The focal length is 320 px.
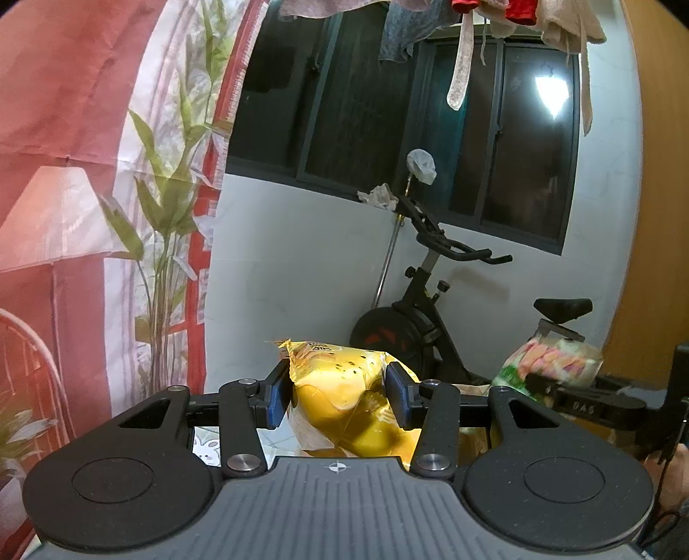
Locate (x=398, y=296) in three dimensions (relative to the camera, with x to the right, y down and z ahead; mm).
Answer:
(337, 31, 1784)

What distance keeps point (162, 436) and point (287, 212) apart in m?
1.253

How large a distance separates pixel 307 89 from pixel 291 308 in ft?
3.399

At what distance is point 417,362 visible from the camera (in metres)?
1.408

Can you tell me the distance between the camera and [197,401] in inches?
3.58

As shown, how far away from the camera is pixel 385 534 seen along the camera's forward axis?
41mm

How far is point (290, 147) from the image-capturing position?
136.2cm

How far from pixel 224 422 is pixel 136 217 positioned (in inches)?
19.99

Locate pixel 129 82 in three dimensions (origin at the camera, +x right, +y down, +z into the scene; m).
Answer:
(-0.302, -0.301, 0.315)

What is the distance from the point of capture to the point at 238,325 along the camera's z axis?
48.40 inches

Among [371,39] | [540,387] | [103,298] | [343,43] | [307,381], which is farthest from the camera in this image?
[371,39]

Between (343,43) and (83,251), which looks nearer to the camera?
(83,251)

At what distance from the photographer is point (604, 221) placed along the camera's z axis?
1011 mm

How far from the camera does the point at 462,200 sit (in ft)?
5.512

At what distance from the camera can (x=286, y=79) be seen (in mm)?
1227

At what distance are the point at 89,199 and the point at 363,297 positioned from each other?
1514 millimetres

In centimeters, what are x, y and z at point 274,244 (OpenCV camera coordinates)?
(-25.6, -18.2, 124.9)

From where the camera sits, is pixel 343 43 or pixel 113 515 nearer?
pixel 113 515

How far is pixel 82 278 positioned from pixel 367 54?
71.88 inches

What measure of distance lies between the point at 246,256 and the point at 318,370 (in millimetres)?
1109

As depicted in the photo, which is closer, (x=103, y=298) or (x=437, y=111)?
(x=103, y=298)

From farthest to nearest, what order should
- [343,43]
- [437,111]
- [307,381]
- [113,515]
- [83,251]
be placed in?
[437,111], [343,43], [83,251], [307,381], [113,515]

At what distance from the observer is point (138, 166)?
16.22 inches
